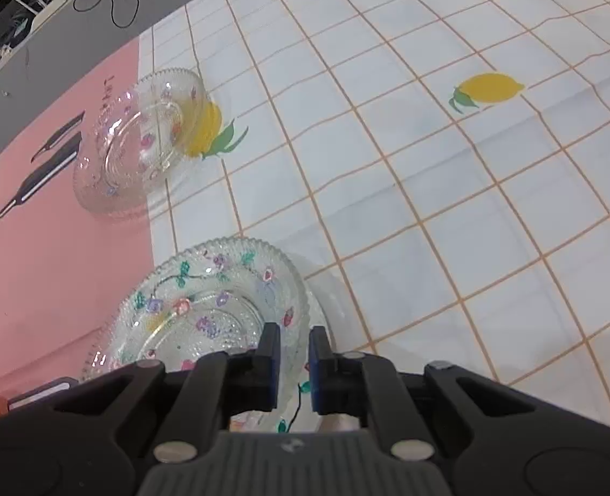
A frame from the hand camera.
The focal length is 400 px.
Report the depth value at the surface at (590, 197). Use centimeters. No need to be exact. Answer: 18cm.
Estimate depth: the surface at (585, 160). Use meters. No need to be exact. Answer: 0.19m.
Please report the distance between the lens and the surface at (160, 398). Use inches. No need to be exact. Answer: 3in.
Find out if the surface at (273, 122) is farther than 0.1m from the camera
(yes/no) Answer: Yes.
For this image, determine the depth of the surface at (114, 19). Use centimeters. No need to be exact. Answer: 116cm.
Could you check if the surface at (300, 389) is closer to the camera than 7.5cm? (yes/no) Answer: No.
